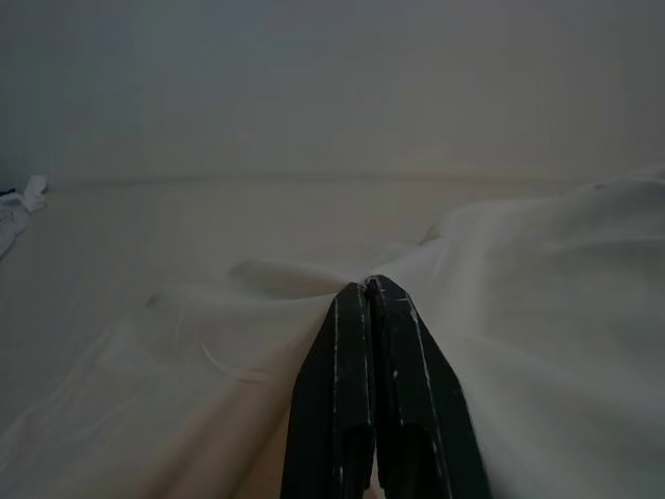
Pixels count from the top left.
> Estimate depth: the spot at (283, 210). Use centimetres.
83.5 cm
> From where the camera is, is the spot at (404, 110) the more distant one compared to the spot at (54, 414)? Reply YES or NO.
YES
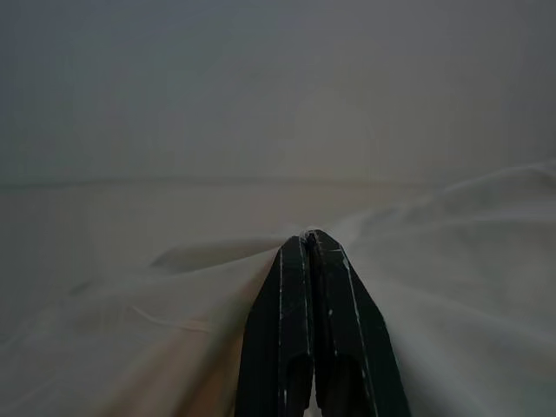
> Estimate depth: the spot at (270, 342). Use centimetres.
6.8 cm
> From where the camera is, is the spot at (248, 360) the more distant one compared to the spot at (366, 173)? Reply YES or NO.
NO
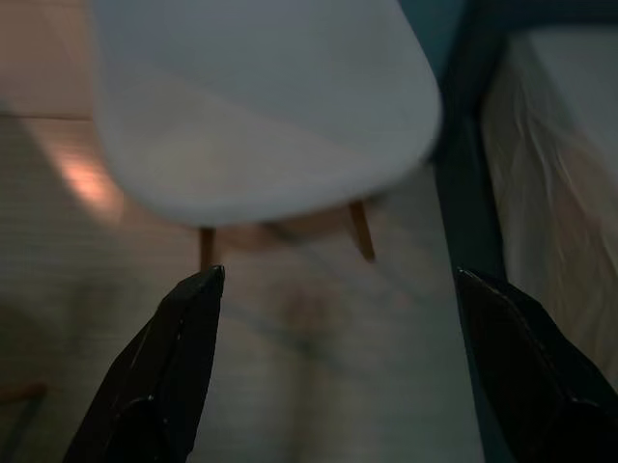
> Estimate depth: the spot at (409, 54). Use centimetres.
51.9 cm
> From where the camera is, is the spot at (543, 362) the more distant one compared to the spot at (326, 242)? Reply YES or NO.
NO
